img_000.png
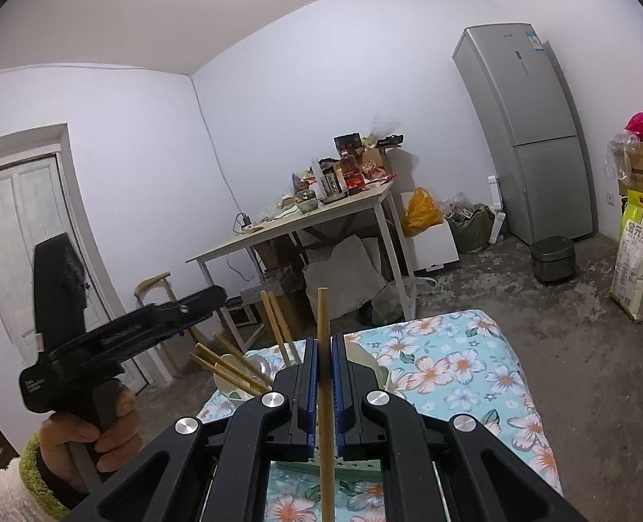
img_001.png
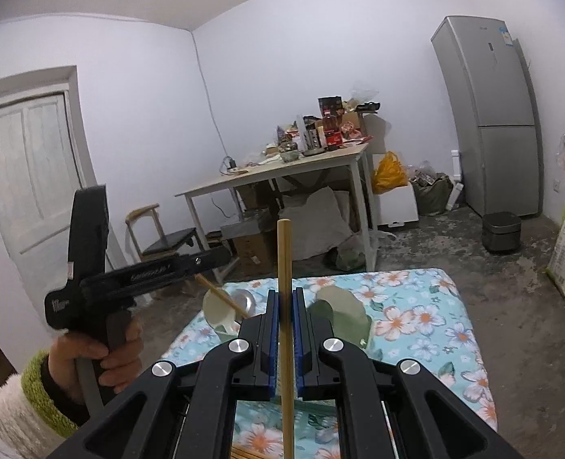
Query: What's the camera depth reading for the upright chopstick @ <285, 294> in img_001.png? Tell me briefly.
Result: I'd say 0.12 meters.
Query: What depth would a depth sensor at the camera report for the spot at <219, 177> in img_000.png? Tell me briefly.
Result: Around 2.75 meters.
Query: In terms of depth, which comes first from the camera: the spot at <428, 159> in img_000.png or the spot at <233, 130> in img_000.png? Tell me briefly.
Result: The spot at <428, 159> in img_000.png is nearer.
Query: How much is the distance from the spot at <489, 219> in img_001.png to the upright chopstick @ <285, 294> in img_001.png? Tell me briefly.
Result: ~1.68 meters
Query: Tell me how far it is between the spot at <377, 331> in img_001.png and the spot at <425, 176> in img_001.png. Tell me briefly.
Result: Best guess: 1.94 meters.
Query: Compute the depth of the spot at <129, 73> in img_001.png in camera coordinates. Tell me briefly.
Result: The spot at <129, 73> in img_001.png sits about 1.64 meters away.
